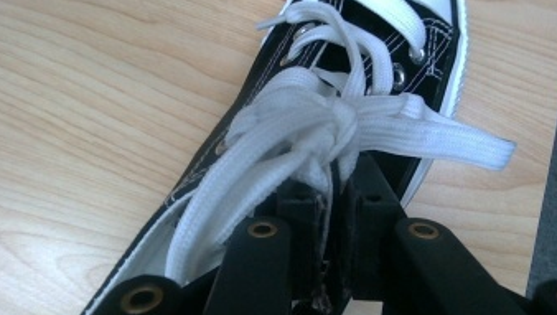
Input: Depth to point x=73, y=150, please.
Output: 18.0 centimetres
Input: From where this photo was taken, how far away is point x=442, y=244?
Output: 6.7 centimetres
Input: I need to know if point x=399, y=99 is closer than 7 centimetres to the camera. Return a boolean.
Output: false
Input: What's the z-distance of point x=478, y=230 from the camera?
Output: 17.8 centimetres
